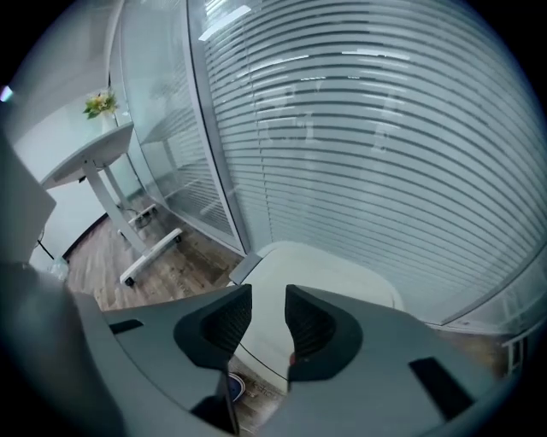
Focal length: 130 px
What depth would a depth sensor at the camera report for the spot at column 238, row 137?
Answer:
about 30.5 cm
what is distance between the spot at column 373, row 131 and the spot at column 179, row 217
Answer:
about 126.0 cm
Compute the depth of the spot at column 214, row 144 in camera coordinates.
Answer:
about 33.6 cm
